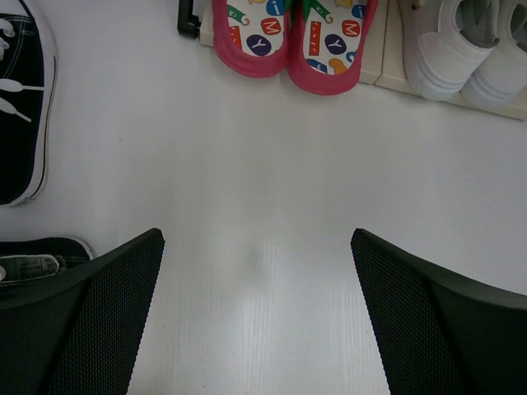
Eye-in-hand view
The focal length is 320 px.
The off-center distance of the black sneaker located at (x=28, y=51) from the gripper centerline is twenty-five centimetres to the left.
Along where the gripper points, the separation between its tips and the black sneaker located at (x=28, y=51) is twenty-six centimetres.
